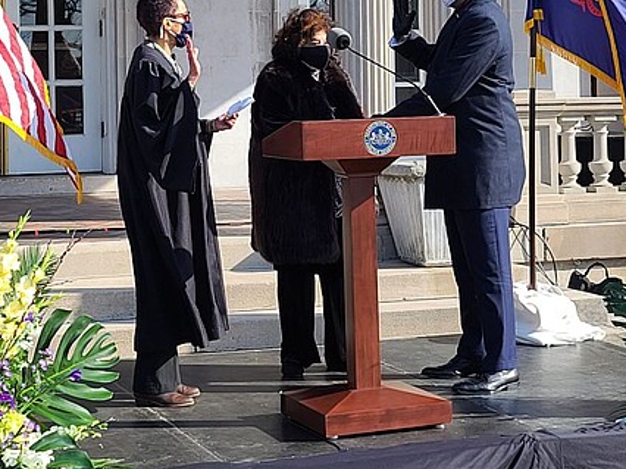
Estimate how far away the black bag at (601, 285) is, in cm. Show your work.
Endpoints: (571, 272), (621, 284)
Actual size ≈ 33.3 cm
Size in the image = √((621 - 571)² + (284 - 272)²) = 51 px
Focal length ≈ 1520 px
Depth = focal length × actual size / size in the image = 1520 × 33.3 / 51 = 992.5 cm
